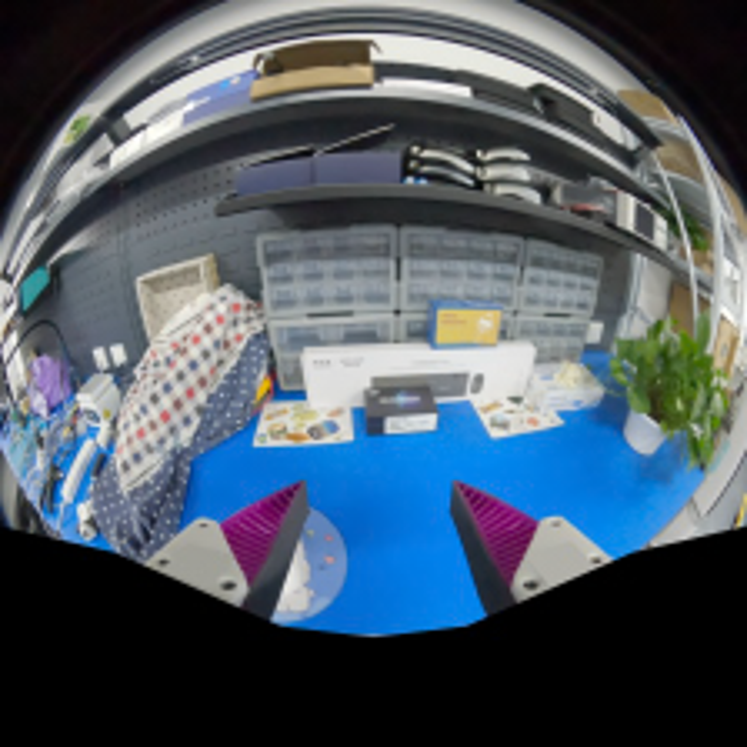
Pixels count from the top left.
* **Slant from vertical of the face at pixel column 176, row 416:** 9°
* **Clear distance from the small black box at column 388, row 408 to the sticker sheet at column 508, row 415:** 0.12 m
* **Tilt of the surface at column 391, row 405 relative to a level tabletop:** 4°
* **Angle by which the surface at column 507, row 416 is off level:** 1°
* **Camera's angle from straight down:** 58°
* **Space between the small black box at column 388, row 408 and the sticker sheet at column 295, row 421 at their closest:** 0.03 m
